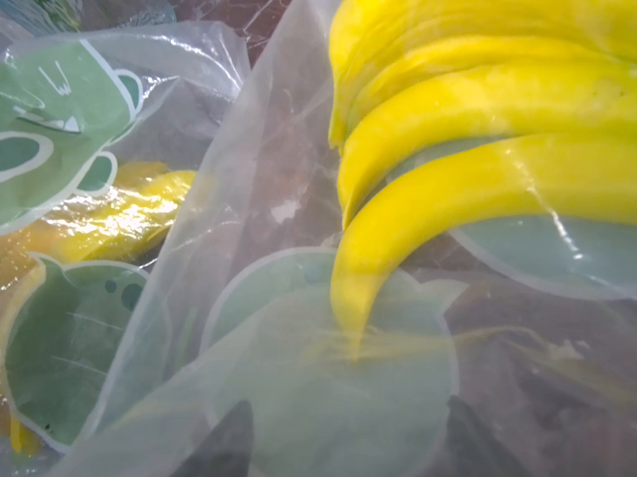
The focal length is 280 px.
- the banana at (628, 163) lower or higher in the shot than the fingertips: higher
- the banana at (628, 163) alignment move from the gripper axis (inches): right: 4.4, then up: 2.6
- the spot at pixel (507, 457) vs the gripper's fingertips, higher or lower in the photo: lower
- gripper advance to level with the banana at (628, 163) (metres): 0.053
